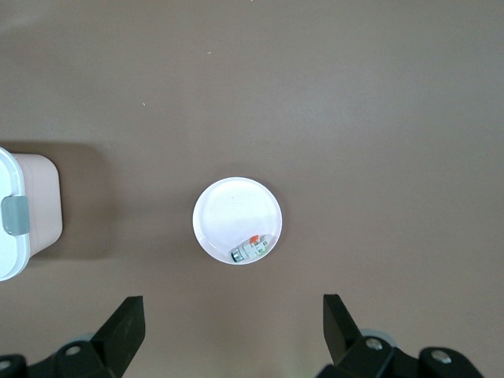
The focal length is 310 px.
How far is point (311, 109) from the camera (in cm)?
60.4
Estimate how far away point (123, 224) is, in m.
0.65
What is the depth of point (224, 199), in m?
0.63
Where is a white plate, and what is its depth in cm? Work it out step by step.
Pixel: (237, 209)
Edge pixels: (193, 220), (281, 220)
Apparent span = 281 - 193 = 88 px
Real span ≈ 18.3 cm
Depth = focal length * real span / apparent span = 310 * 18.3 / 88 = 64.5 cm
